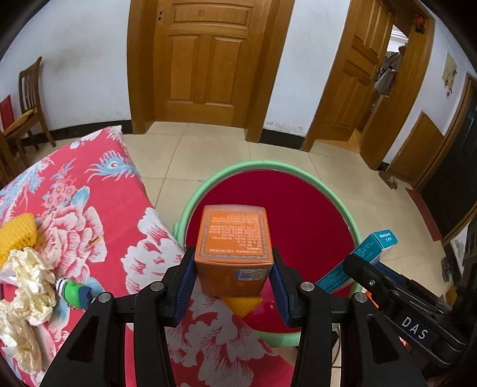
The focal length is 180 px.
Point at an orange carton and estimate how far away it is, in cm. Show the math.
Pixel: (234, 257)
Endpoints: (195, 250), (271, 250)
Span in pixels = 271 − 195 = 76 px
True span ≈ 4.4 cm
Depth = focal length × true span / span in pixels = 180 × 4.4 / 76 = 10.4 cm
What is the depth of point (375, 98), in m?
1.528
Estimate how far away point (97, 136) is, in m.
0.253
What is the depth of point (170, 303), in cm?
6.7
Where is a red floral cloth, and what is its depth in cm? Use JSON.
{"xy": [103, 235], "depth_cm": 14.5}
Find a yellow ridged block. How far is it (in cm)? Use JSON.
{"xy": [241, 305], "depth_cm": 13.2}
